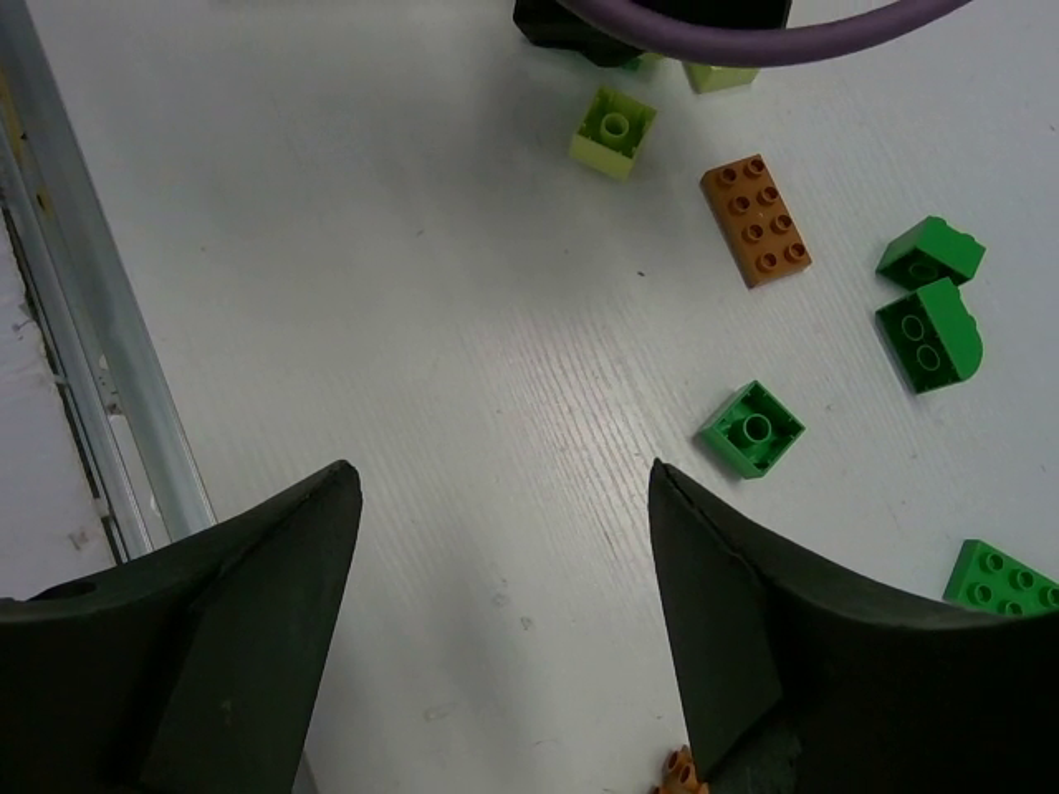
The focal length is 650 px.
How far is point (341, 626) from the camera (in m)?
0.279
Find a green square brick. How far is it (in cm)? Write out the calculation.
Position in the image: (932, 252)
Edge pixels: (897, 239), (970, 279)
Span in pixels = √((970 - 897)² + (279 - 239)²) = 83 px
Actual span ≈ 3.7 cm
Distance from the camera = focal length · actual span / span in pixels = 650 · 3.7 / 83 = 29.0 cm
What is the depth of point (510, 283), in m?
0.315
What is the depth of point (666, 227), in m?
0.327
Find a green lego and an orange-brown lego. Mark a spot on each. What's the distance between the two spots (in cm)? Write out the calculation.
Green lego: pixel (752, 430), depth ≈ 29.9 cm
Orange-brown lego: pixel (740, 191), depth ≈ 32.5 cm
Difference in the image plane ≈ 12.0 cm
Depth difference = 32.5 - 29.9 = 2.6 cm
Straight-line distance = √(difference in the image plane² + depth difference²) = √(12.0² + 2.6²) = 12.3 cm
